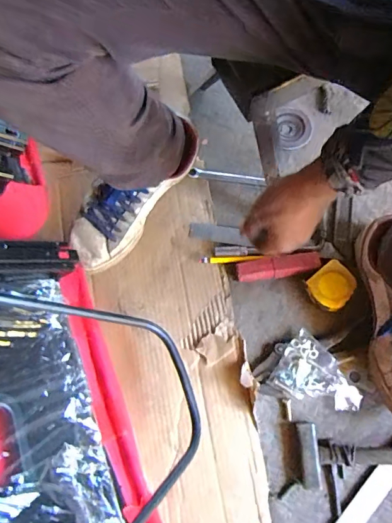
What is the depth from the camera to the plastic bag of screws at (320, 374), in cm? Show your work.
Edges: (285, 345), (359, 409)
Real size across the line of sight ≈ 13.5 cm
Size in the image = √((359 - 285)² + (409 - 345)²) = 98 px
Focal length ≈ 420 px
Distance from the camera = focal length × real size / size in the image = 420 × 13.5 / 98 = 57.9 cm
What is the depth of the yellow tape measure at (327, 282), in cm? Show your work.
Edges: (316, 302), (348, 270)
Real size across the line of sight ≈ 6.6 cm
Size in the image = √((348 - 316)² + (302 - 270)²) = 45 px
Distance from the camera = focal length × real size / size in the image = 420 × 6.6 / 45 = 61.6 cm
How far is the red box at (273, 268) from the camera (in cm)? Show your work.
Edges: (235, 272), (320, 261)
Real size across the line of sight ≈ 12.9 cm
Size in the image = √((320 - 235)² + (272 - 261)²) = 86 px
Distance from the camera = focal length × real size / size in the image = 420 × 12.9 / 86 = 63.0 cm
